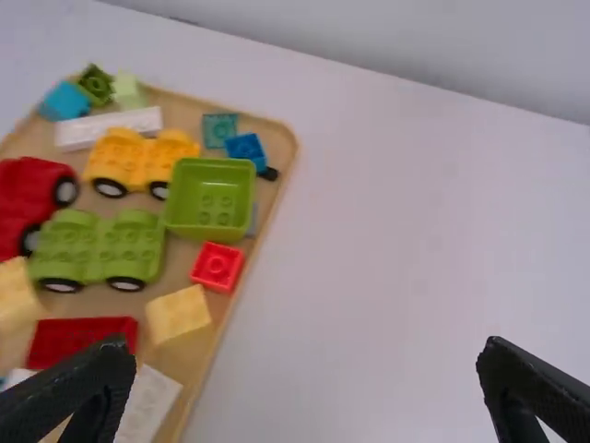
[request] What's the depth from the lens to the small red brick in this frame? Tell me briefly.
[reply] Roughly 27.9 centimeters from the viewpoint.
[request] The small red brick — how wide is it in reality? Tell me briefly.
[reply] 3.4 centimeters or so.
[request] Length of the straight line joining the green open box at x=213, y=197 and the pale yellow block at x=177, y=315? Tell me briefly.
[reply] About 10.0 centimeters, straight-line.
